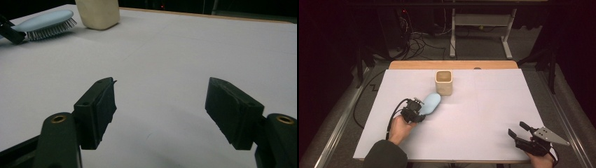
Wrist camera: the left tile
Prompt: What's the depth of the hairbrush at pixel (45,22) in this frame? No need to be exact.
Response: 325 mm

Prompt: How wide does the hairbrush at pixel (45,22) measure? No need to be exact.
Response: 47 mm

